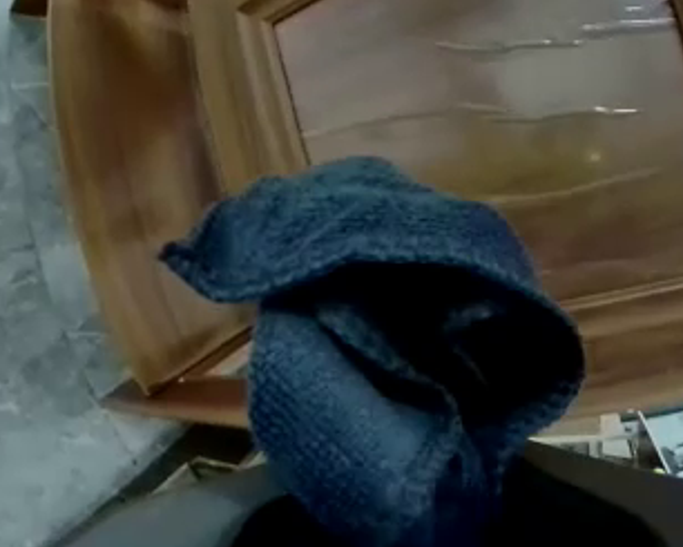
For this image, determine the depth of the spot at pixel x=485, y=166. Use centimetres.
12.9 centimetres
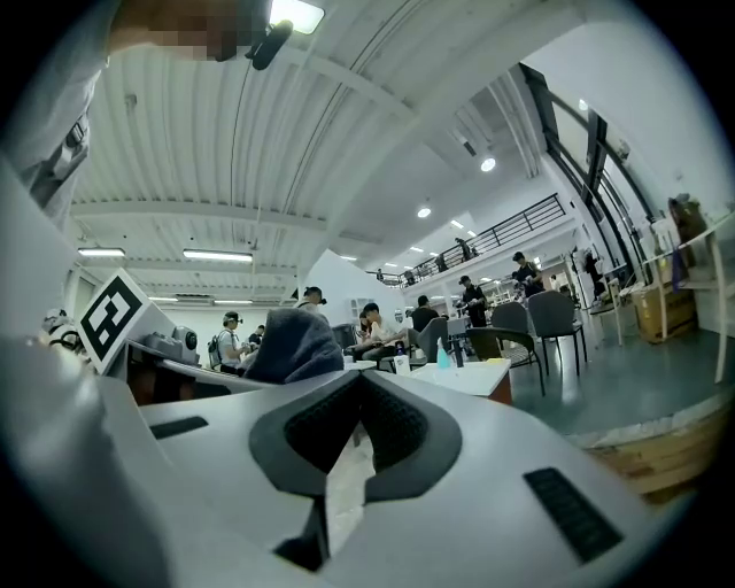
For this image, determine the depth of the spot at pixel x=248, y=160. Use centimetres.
138.6 centimetres
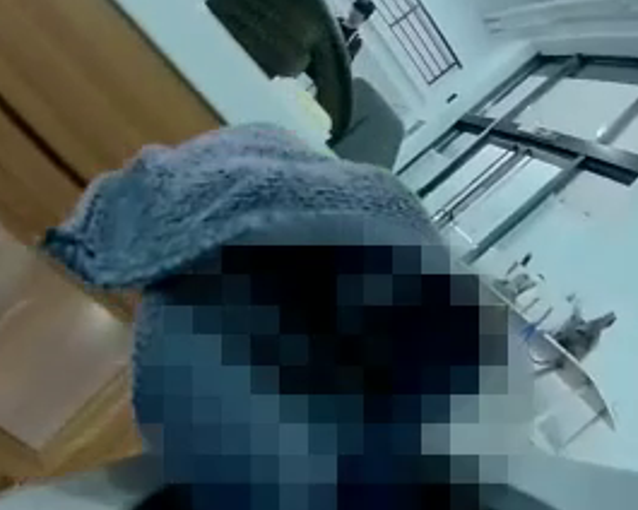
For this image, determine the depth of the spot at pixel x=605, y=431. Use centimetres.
149.8 centimetres
